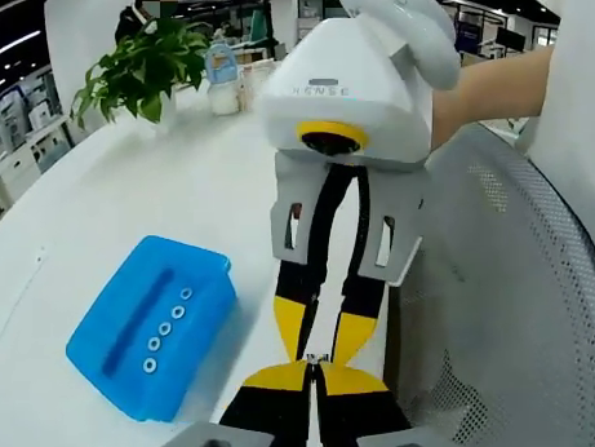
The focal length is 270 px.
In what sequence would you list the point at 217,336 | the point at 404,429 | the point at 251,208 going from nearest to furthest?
the point at 404,429
the point at 217,336
the point at 251,208

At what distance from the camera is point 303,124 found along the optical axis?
0.290ft

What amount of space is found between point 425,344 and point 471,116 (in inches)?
8.21

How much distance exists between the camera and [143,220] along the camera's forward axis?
1.268 feet

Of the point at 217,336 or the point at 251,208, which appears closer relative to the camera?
the point at 217,336

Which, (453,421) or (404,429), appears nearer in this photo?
(404,429)

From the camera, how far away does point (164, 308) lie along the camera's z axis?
0.857 feet

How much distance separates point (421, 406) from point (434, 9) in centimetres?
27.0

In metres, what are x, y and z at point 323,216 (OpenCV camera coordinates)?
(0.014, -0.004, 0.152)

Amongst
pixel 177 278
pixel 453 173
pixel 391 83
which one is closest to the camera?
pixel 391 83

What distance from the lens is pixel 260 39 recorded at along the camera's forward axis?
1.54 meters

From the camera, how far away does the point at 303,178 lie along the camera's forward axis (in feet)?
0.49

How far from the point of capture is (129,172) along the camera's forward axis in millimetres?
525

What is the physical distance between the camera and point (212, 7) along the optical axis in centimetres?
331.1

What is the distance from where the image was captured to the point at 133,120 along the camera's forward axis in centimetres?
87.1

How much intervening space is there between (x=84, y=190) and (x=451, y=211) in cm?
72.1

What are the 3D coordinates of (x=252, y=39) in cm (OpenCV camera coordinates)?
(-33.2, -125.2, 153.8)

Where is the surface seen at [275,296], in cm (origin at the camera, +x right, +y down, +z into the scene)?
(-1.3, 4.3, 15.6)

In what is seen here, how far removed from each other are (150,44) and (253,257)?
561mm

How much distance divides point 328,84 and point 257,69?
0.63 metres

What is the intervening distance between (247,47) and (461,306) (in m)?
1.89

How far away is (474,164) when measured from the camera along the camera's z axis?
0.765 feet

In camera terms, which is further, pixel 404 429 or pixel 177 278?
pixel 177 278
